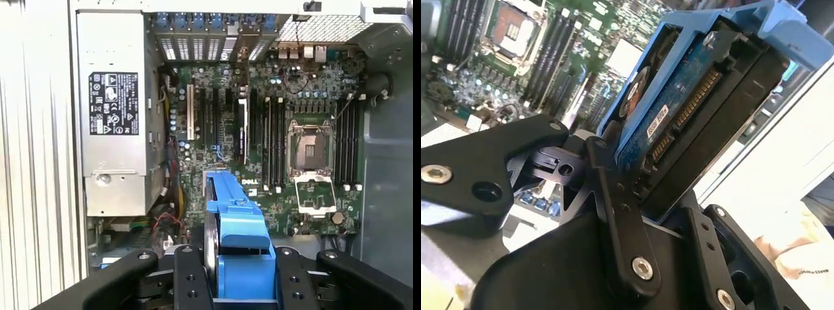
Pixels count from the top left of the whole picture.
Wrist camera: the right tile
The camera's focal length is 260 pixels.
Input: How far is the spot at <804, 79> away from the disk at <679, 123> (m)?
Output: 0.219 m
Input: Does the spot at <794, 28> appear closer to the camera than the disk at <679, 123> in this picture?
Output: yes
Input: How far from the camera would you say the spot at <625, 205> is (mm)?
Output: 82 mm
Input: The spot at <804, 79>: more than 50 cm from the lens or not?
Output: no
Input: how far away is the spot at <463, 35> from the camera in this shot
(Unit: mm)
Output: 354 mm
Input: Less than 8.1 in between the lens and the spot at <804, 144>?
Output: no
